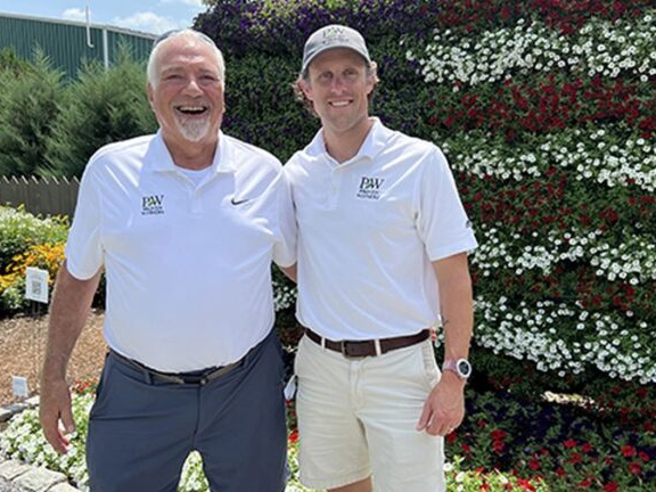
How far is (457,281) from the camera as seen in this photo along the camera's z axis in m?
2.26

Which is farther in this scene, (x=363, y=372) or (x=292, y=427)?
(x=292, y=427)

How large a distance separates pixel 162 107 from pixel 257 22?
10.9 ft

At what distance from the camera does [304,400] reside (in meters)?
2.45

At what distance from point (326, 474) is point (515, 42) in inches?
126

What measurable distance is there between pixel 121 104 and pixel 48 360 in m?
15.4

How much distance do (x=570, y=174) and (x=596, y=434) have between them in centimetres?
167

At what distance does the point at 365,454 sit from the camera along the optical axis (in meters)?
2.48

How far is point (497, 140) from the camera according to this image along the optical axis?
449 cm

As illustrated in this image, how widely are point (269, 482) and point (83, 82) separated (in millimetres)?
16875

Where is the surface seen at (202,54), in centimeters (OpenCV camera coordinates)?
(-46, -70, 235)

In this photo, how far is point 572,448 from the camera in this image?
389 cm

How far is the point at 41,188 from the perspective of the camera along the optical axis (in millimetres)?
13979

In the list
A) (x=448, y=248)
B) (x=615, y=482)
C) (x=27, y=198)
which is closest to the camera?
(x=448, y=248)

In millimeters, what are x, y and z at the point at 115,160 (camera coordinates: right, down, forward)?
(-774, -313, 2356)

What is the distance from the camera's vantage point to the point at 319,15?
5.10m

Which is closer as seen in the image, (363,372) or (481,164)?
(363,372)

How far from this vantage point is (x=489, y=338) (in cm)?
458

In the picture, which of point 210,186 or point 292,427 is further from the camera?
point 292,427

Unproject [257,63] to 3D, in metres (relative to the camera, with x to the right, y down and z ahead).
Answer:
(-0.59, -1.54, 5.44)

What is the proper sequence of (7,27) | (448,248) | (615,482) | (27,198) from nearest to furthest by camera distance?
(448,248) → (615,482) → (27,198) → (7,27)

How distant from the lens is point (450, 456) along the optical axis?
403 centimetres

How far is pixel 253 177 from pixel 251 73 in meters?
3.26
